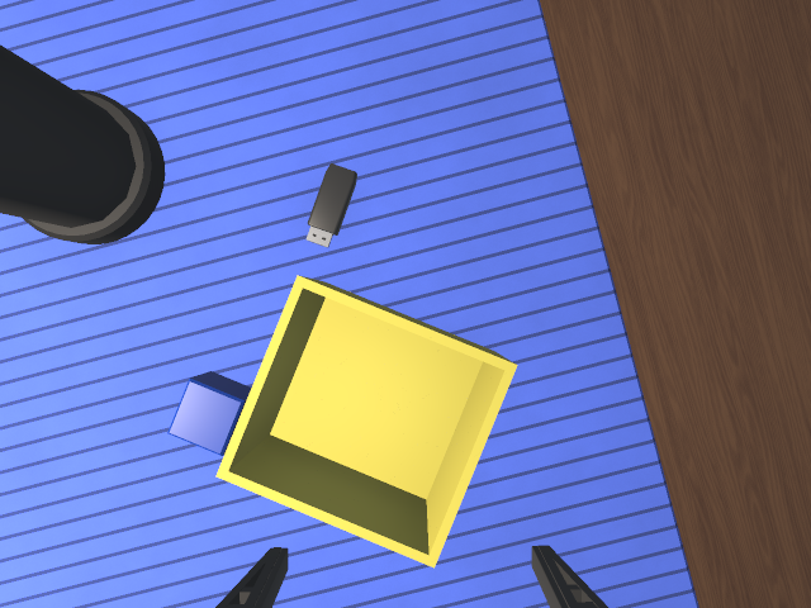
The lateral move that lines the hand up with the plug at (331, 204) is 4.6 cm to the left.
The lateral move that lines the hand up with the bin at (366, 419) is 2.5 cm to the left.
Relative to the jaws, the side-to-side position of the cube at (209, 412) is 11.1 cm to the left.
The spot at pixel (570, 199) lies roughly 24.3 cm from the fingertips.
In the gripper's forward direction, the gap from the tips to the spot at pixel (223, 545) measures 17.8 cm.
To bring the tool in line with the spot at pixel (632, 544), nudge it right.
